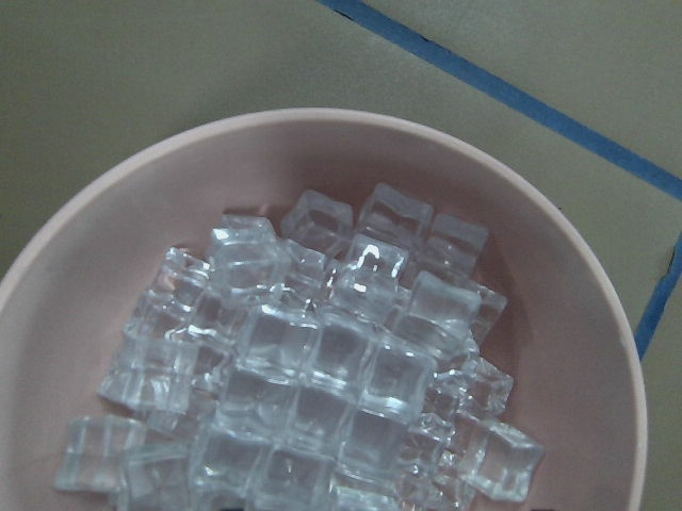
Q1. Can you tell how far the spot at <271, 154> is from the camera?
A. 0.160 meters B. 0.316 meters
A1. A

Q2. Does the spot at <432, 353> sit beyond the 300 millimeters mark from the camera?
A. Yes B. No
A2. B

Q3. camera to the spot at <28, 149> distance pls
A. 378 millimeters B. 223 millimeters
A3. B

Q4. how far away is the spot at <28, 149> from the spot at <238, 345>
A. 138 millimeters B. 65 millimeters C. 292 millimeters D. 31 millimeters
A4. A

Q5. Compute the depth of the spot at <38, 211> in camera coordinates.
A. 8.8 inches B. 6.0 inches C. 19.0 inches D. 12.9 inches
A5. A

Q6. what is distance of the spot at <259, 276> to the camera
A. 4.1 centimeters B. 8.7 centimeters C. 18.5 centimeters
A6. C

